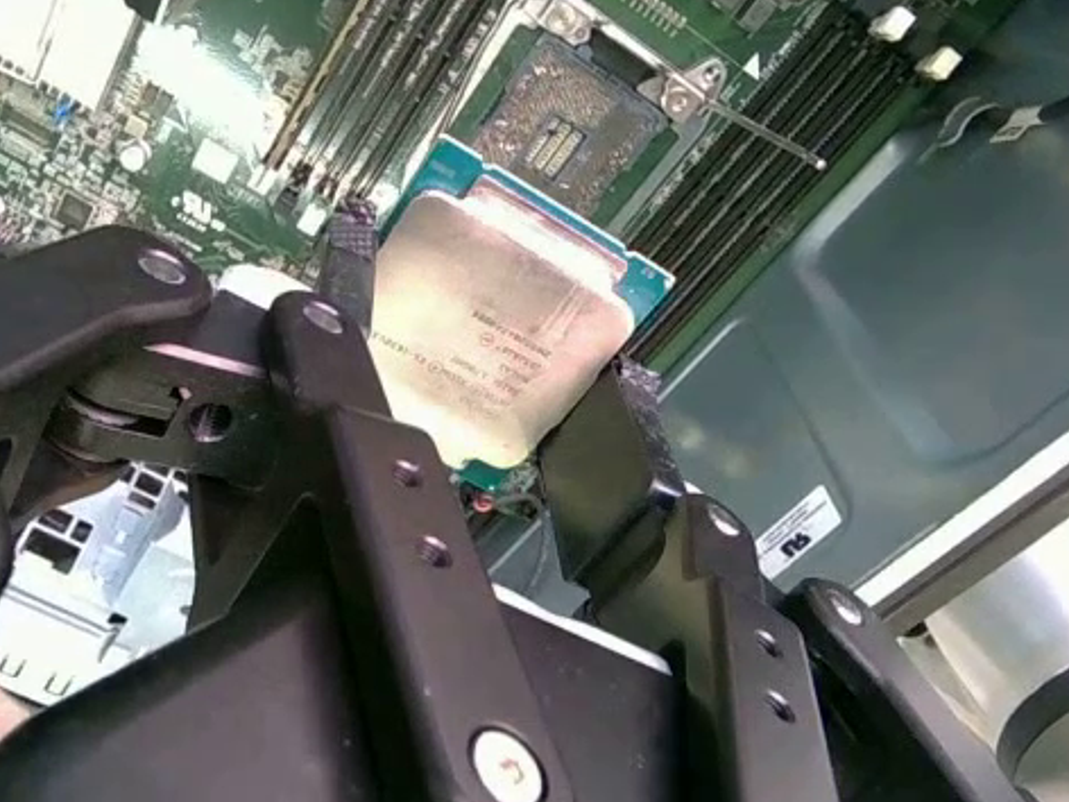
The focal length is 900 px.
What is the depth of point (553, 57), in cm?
28.5
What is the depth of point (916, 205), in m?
0.28
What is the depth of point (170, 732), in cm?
6.1
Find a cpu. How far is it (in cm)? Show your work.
Position in the image: (517, 311)
Opposite edges: (377, 251), (588, 387)
Apparent size = sqrt((588 - 377)^2 + (387 - 251)^2) = 251 px
True size: about 4.2 cm
Distance = focal length * true size / apparent size = 900 * 4.2 / 251 = 15.1 cm
